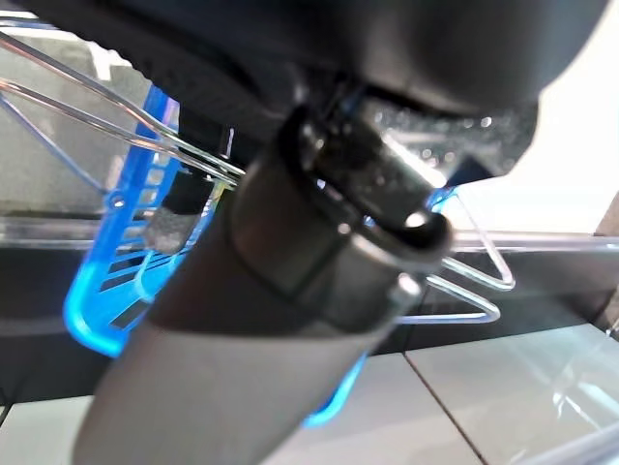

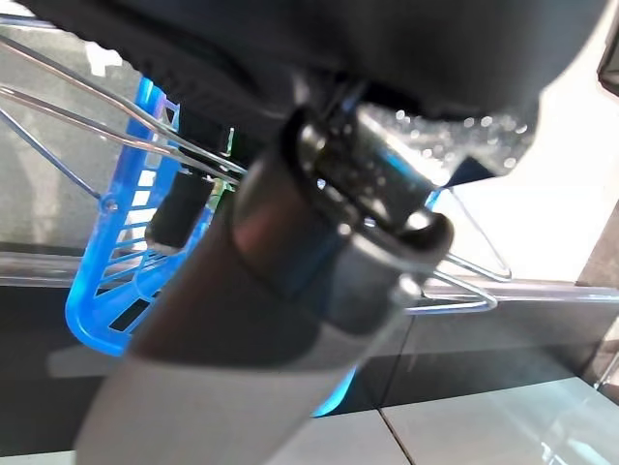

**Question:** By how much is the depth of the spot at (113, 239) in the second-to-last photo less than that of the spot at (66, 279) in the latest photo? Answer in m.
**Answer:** 0.145 m

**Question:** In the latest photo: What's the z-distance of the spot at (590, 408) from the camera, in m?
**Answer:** About 0.853 m

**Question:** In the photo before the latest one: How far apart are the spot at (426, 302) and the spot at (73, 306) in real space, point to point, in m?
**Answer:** About 0.682 m

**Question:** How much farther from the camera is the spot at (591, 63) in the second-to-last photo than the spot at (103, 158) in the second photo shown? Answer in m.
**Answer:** 0.254 m

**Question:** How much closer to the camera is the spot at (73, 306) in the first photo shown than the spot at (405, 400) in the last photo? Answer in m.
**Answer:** 0.474 m

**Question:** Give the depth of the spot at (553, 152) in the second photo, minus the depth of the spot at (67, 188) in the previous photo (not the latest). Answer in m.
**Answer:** 0.276 m

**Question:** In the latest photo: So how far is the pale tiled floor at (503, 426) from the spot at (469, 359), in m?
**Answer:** About 0.183 m

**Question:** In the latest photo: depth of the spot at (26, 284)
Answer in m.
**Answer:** About 0.355 m

